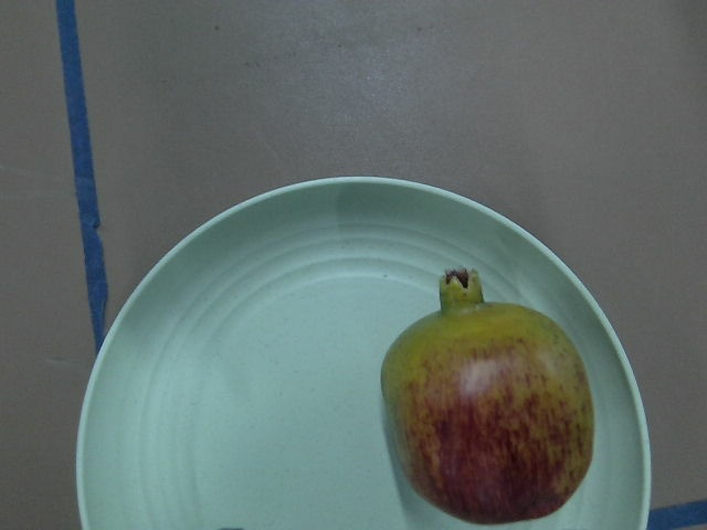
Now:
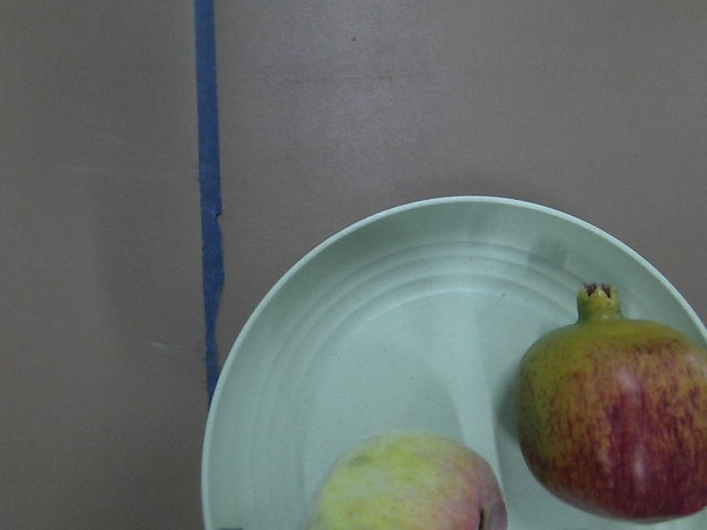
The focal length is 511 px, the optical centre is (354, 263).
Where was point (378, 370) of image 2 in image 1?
[260, 366]
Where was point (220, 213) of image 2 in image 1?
[99, 225]
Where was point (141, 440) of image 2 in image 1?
[43, 453]
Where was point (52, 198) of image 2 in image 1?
out of view
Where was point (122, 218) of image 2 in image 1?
[5, 240]
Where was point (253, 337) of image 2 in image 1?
[117, 347]
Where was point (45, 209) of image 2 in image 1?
out of view
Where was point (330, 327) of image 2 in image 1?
[205, 328]
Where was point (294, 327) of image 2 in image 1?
[165, 332]
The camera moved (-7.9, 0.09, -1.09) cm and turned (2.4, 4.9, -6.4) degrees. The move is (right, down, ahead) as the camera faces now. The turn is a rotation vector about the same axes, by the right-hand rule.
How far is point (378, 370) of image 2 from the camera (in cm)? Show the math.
In image 1: (260, 366)
Lens distortion: small
Without the rotation = (260, 366) rotated by (-2.4, -4.9, 6.4) degrees = (200, 377)
Disparity in x = 200 - 378 = -178 px
Pixels from centre = 200 - 354 = -154 px
Depth = (focal length * move right - pixels from centre * move ahead) / disparity = (511 * (-7.9) - (-154) * (-1.09)) / (-178) = (-4036.9 - 167.86) / (-178) = -4204.76 / (-178) = 23.6 cm
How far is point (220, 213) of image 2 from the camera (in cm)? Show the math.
In image 1: (99, 225)
Lens distortion: small
Without the rotation = (99, 225) rotated by (-2.4, -4.9, 6.4) degrees = (48, 213)
Disparity in x = 48 - 220 = -172 px
Pixels from centre = 48 - 354 = -306 px
Depth = (focal length * move right - pixels from centre * move ahead) / disparity = (511 * (-7.9) - (-306) * (-1.09)) / (-172) = (-4036.9 - 333.54) / (-172) = -4370.44 / (-172) = 25.4 cm
